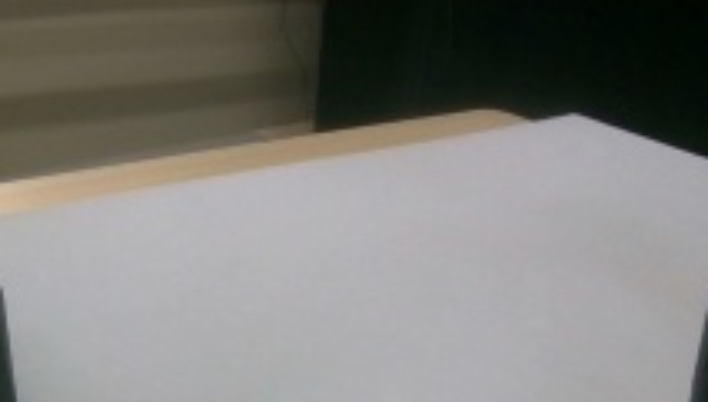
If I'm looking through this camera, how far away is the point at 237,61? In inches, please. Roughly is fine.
71 in.
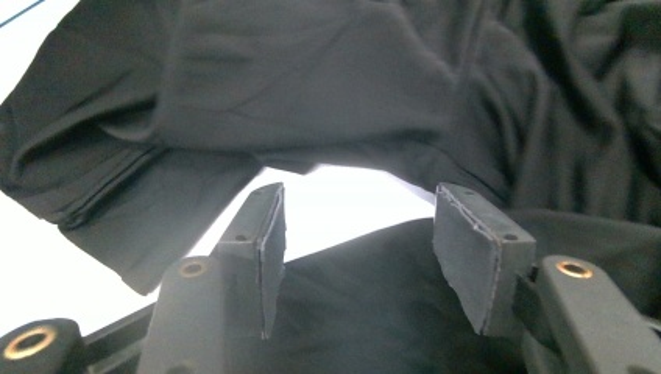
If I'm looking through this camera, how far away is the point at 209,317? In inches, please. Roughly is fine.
2 in.
